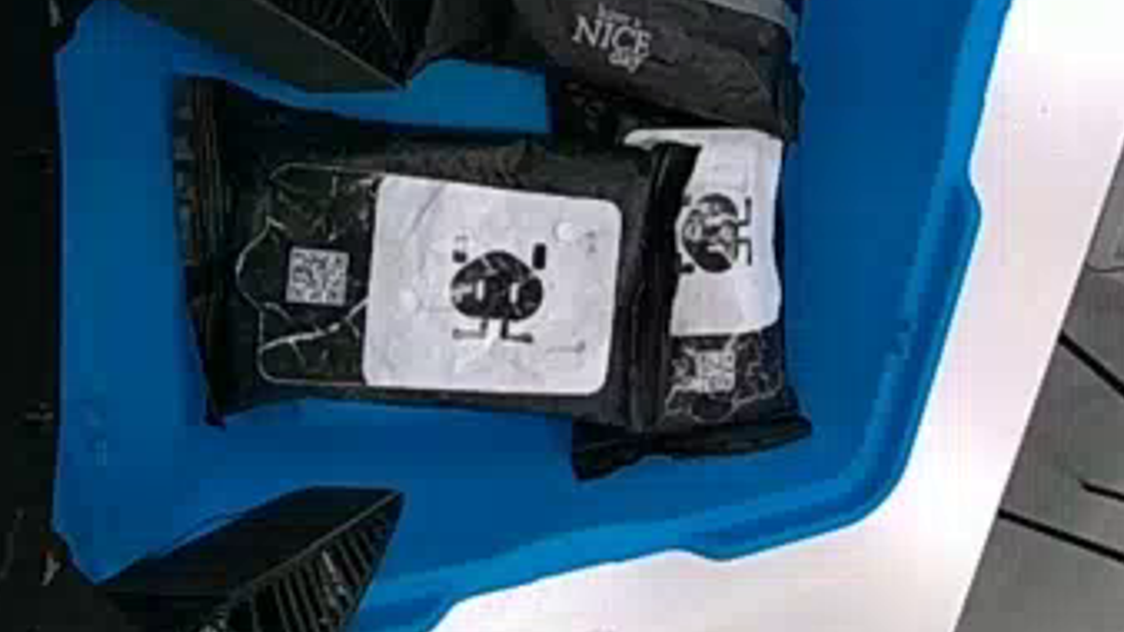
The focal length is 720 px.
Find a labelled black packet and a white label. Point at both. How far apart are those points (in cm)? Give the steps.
Labelled black packet: pixel (726, 414), depth ≈ 24.0 cm
White label: pixel (490, 304), depth ≈ 19.7 cm
Difference across the image ≈ 7.8 cm
Depth difference = 24.0 - 19.7 = 4.3 cm
Distance = √(difference across the image² + depth difference²) = √(7.8² + 4.3²) = 8.9 cm
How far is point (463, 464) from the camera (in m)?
0.228
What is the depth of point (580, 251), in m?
0.202
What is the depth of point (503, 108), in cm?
21.8
